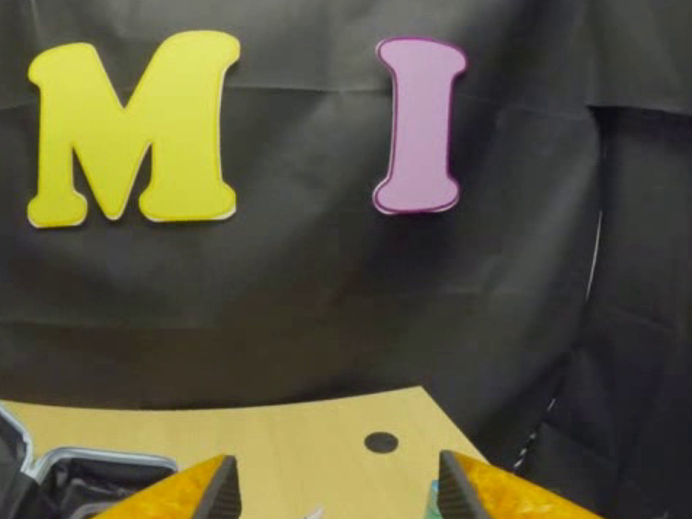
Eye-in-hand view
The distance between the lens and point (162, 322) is 674 mm.
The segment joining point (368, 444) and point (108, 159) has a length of 643 mm.
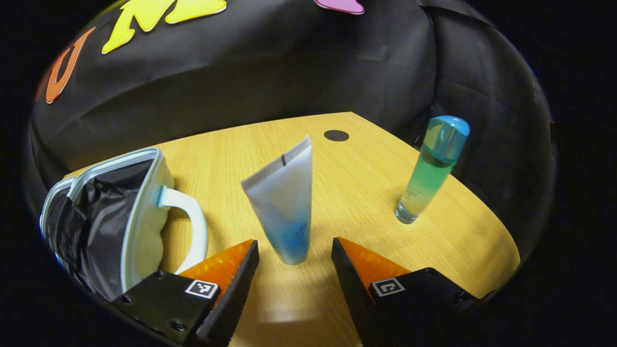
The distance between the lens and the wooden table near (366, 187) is 232 mm.
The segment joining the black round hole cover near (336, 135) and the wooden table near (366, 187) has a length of 163 mm.
